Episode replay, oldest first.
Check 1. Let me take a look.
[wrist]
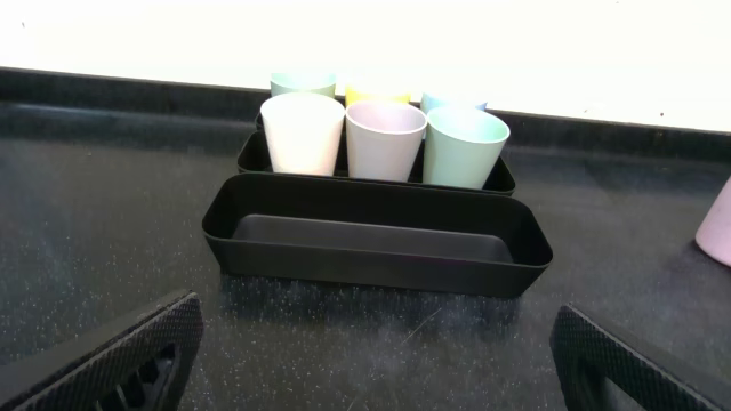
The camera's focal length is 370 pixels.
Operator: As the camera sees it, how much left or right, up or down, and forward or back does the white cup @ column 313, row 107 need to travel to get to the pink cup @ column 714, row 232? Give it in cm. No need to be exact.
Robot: right: 43 / down: 13 / forward: 1
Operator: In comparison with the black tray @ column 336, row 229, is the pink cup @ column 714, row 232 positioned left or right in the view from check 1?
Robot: right
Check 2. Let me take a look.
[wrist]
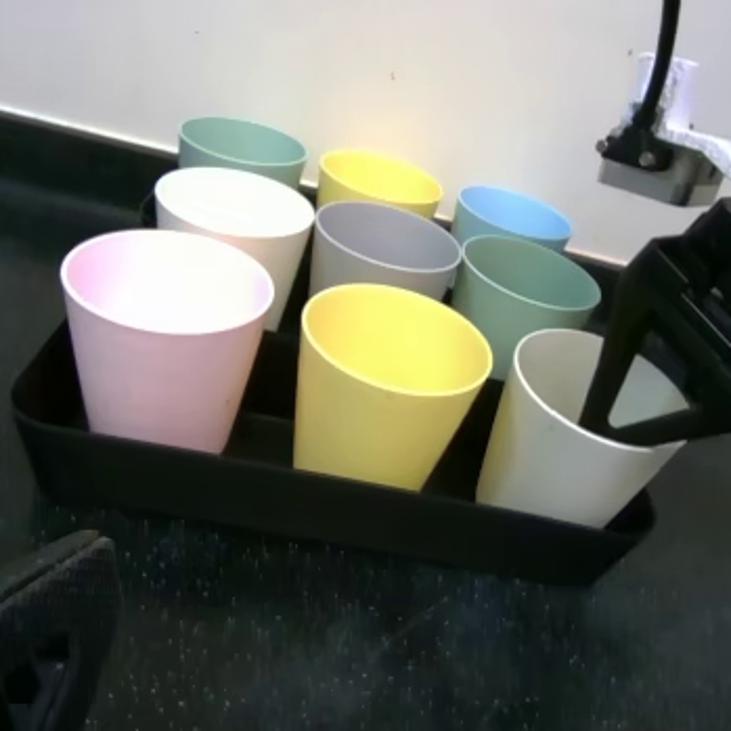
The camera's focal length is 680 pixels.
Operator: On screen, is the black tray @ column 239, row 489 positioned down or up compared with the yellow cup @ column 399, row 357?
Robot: down
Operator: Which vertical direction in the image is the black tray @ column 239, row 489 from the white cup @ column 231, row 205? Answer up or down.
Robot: down
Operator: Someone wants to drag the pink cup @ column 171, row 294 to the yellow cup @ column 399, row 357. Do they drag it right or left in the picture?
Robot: right
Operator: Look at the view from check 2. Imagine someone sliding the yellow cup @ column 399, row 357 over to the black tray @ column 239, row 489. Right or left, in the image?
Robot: left
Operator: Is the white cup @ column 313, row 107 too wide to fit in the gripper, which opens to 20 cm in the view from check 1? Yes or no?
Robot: No.
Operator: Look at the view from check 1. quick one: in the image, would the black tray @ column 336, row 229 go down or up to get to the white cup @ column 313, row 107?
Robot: up
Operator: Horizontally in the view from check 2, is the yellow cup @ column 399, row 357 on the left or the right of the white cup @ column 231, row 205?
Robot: right
